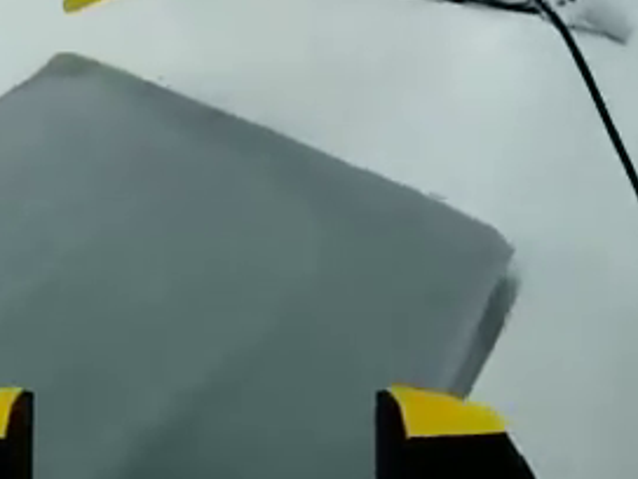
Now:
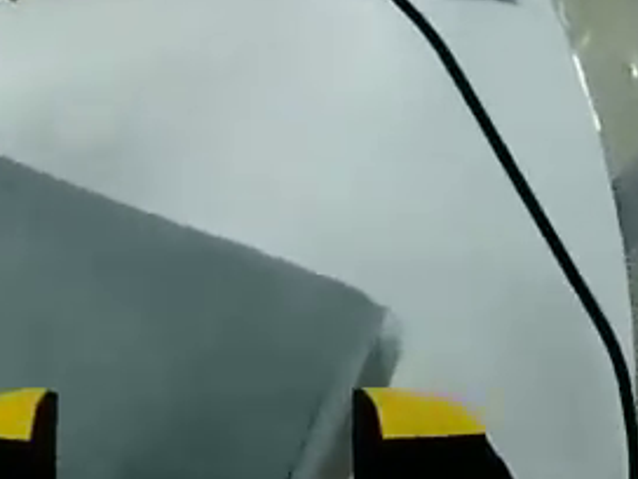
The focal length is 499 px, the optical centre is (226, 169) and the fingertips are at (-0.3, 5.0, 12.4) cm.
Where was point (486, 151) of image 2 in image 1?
[604, 142]
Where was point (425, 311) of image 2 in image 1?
[539, 273]
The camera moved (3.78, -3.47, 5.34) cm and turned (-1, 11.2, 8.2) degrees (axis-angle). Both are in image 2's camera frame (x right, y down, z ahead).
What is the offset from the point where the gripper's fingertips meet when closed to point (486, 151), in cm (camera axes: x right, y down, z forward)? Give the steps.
In image 1: (604, 142)
Lens distortion: too large to triangulate
Depth: about 27.1 cm
Right of the camera: about 15.7 cm
Down from the camera: about -1.1 cm
Offset = (right, down, depth) - fingertips = (15.7, -1.1, 27.1) - (-0.3, 5.0, 12.4) = (16.0, -6.1, 14.7) cm
Between the fingers? no
